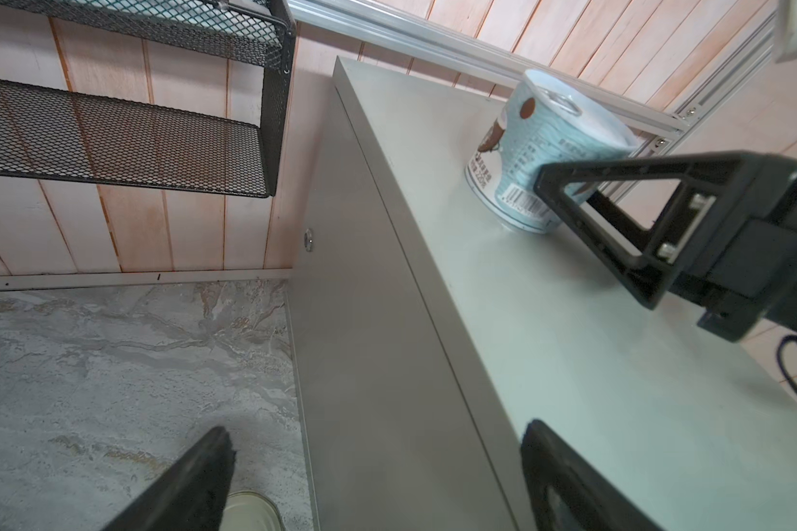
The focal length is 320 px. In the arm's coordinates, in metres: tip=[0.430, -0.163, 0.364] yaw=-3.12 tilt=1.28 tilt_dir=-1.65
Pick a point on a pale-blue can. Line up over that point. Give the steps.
Pale-blue can: at (523, 159)
Where the gripper would land: below the picture
Offset right in the picture: about 0.079 m
Offset up in the picture: about 0.137 m
Picture right, in the arm's axes = (cos(yaw), sin(yaw)) = (cos(-3.12), sin(-3.12)) = (-1.000, -0.022)
Picture up, in the arm's axes = (-sin(yaw), cos(yaw)) = (0.022, -1.000)
Move = offset right * picture right + offset up * picture up = 0.079 * (-1.000, -0.022) + 0.137 * (0.022, -1.000) = (-0.076, -0.139) m
New position = tip + move = (0.430, -0.163) + (-0.076, -0.139) = (0.354, -0.302) m
Length of the move = sqrt((-0.076)^2 + (-0.139)^2) = 0.158 m
Lined up already (within 0.02 m)? 0.158 >= 0.02, so no
